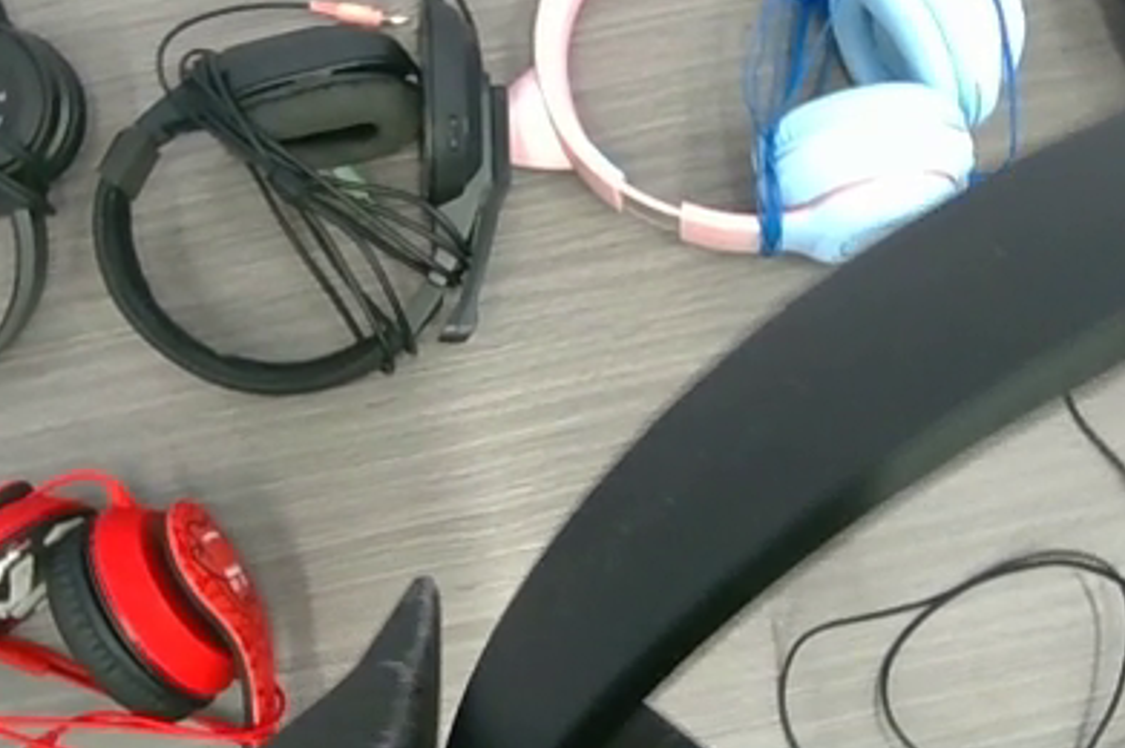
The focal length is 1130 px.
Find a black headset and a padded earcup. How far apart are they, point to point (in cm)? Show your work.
Black headset: at (315, 99), depth ≈ 45.8 cm
Padded earcup: at (922, 4), depth ≈ 45.1 cm
Offset in the image plane ≈ 24.7 cm
Depth offset = 45.8 - 45.1 = 0.7 cm
Total distance = √(offset in the image plane² + depth offset²) = √(24.7² + 0.7²) = 24.7 cm
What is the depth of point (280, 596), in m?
0.503
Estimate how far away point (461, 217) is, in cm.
48.2
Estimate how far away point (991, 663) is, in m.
0.494
